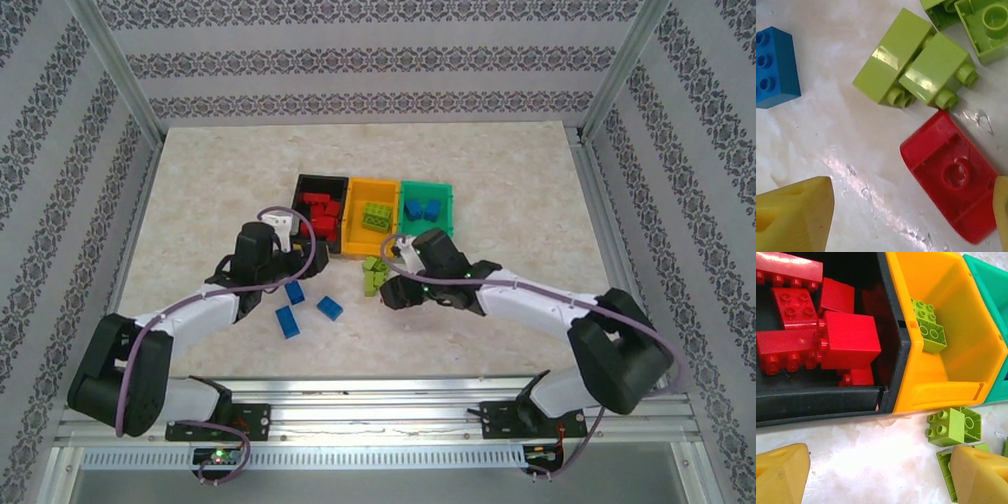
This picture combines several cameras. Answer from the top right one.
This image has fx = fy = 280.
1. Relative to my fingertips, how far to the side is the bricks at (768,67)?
Should be 9.4 cm to the left.
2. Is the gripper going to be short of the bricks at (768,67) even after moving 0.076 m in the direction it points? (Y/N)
Y
